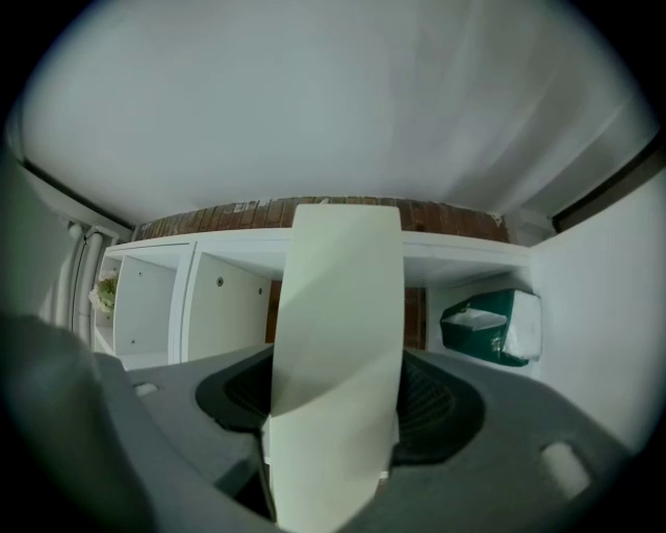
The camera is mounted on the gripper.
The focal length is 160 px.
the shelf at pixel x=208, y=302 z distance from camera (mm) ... 203
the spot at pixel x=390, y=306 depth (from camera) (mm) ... 75
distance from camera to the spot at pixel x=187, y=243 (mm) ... 199
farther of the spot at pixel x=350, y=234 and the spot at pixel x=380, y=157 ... spot at pixel x=380, y=157
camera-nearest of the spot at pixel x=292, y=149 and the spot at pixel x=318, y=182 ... spot at pixel x=292, y=149
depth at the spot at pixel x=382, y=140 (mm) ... 343
